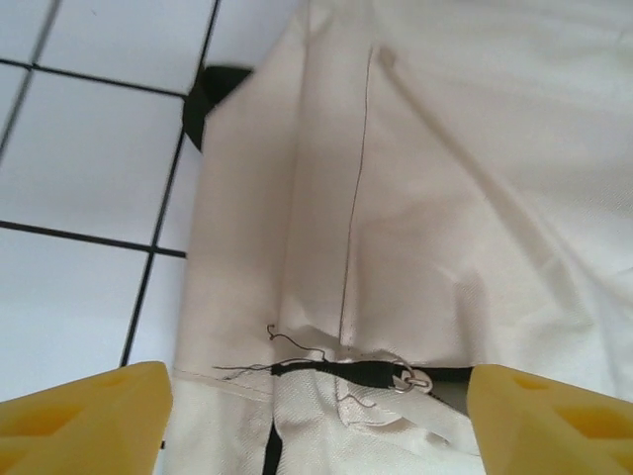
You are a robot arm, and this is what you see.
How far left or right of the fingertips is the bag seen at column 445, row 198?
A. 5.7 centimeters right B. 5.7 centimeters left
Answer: A. 5.7 centimeters right
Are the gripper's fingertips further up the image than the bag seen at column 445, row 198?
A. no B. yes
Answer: A. no
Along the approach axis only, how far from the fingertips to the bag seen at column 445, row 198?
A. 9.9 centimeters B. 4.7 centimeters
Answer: A. 9.9 centimeters
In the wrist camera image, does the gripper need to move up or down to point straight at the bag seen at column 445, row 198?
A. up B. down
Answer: A. up
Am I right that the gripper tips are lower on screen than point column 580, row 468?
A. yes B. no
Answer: B. no
